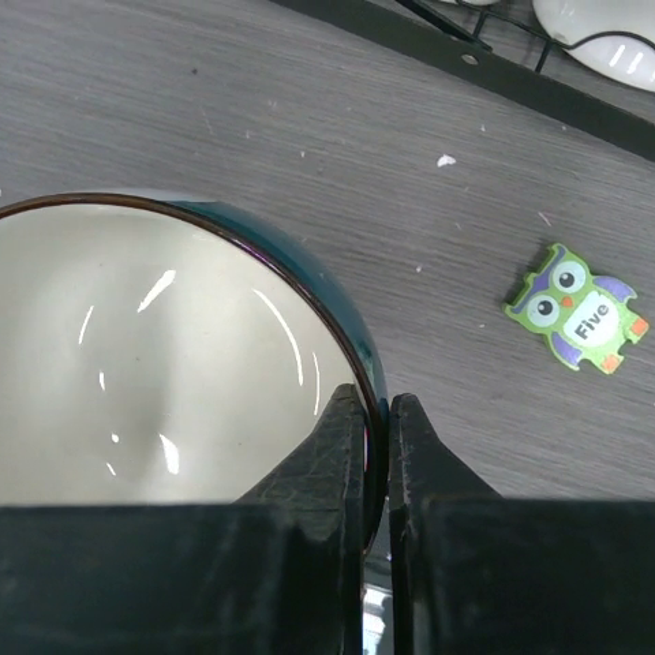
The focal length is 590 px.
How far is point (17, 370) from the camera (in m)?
0.15
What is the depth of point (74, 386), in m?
0.16
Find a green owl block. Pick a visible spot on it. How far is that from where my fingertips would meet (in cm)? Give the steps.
Where the fingertips would meet: pixel (380, 406), depth ≈ 14.9 cm
Green owl block: pixel (571, 307), depth ≈ 32.2 cm
Ahead = object depth − fingertip depth = 32.2 − 14.9 = 17.3 cm
Right of the fingertips ≈ 10.0 cm
Down from the fingertips ≈ -3.3 cm
Total distance = √(ahead² + right² + down²) = √(17.3² + 10.0² + (-3.3)²) = 20.3 cm
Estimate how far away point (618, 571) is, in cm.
3.2
